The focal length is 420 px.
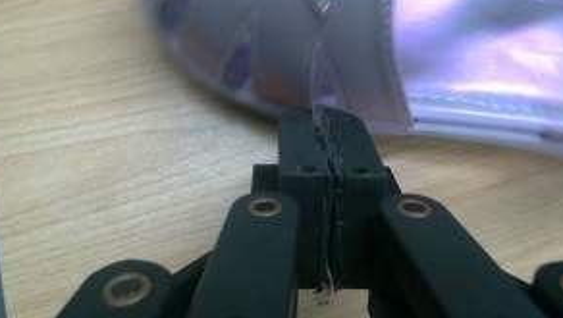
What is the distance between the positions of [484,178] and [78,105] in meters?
0.12

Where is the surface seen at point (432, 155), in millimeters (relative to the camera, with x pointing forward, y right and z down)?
(124, 45, -1)

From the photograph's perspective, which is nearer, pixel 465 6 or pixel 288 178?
pixel 288 178

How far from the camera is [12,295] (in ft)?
0.35

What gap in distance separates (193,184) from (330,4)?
0.195 ft

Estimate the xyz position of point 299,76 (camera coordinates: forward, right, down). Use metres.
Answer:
(0.105, 0.005, -0.021)

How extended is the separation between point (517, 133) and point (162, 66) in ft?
0.34

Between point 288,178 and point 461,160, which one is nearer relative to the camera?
point 288,178

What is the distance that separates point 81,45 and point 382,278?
10.7cm

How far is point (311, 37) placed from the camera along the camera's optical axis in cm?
10.6

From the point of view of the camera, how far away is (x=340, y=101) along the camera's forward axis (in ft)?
0.33

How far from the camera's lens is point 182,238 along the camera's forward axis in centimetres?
11.2

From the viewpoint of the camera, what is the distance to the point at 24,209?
0.11m

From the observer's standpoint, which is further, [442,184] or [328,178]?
[442,184]

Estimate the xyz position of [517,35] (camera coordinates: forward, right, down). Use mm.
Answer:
(116, 67, -35)

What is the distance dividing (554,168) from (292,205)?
0.318 feet

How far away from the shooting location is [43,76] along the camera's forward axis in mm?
120

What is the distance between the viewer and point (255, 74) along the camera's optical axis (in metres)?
0.11

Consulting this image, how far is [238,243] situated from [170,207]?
0.05 metres

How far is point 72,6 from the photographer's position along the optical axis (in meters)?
0.13

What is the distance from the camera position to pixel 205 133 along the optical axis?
0.393ft
